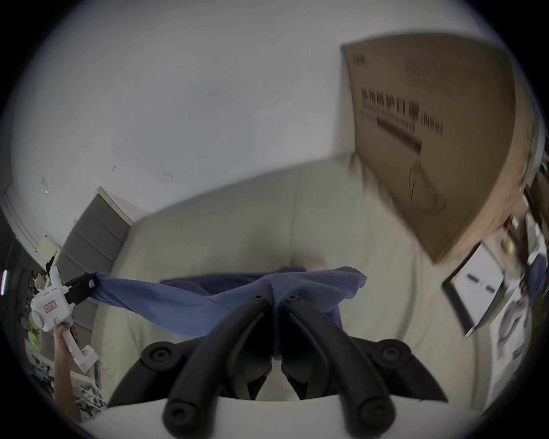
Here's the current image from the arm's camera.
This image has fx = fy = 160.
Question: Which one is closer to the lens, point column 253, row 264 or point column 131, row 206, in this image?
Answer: point column 253, row 264

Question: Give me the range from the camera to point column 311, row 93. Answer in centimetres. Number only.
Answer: 49.3

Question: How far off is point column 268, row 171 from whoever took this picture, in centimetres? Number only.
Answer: 71.4

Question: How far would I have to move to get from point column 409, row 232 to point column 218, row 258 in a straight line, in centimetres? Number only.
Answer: 55.1

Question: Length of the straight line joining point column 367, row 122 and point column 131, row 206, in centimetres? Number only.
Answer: 137.2

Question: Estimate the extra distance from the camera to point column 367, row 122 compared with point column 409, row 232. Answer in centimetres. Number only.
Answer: 12.0

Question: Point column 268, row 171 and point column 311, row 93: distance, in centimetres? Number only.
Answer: 38.3

